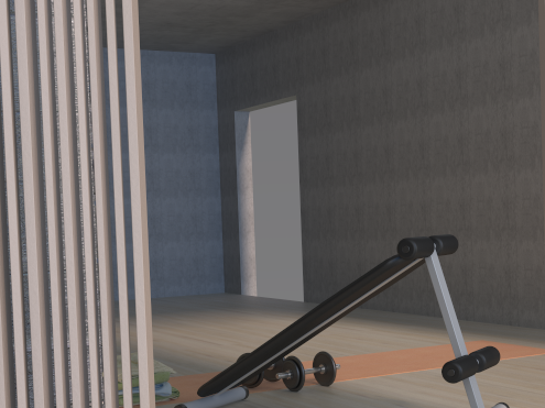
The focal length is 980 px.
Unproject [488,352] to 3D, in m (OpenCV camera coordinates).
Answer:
(0.84, 0.58, 3.73)

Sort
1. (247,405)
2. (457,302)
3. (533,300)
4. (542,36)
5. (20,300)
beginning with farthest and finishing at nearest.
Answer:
(457,302), (533,300), (247,405), (542,36), (20,300)

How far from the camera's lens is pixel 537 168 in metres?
6.71

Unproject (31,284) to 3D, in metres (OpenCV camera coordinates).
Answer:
(-0.39, 0.13, 1.58)

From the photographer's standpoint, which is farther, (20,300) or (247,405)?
(247,405)

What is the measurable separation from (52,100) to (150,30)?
848cm

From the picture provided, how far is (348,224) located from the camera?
892 centimetres

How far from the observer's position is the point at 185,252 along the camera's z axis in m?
11.2

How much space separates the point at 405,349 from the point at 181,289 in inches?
216

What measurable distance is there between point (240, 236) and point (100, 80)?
9343 mm

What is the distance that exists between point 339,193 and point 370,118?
0.84 meters

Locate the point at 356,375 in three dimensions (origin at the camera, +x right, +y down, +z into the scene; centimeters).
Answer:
(44, 90, 505)

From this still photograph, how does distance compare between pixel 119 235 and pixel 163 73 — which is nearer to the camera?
pixel 119 235

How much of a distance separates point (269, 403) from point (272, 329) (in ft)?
9.77

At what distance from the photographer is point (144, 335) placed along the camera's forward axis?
1662 millimetres

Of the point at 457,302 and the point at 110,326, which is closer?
the point at 110,326

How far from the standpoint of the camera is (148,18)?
935 centimetres

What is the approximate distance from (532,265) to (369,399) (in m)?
2.81

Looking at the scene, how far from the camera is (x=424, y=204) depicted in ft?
25.9

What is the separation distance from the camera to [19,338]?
5.14 feet

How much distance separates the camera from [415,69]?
7959 mm

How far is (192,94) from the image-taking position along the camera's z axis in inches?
444

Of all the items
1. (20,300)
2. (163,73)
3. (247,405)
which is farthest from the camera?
(163,73)
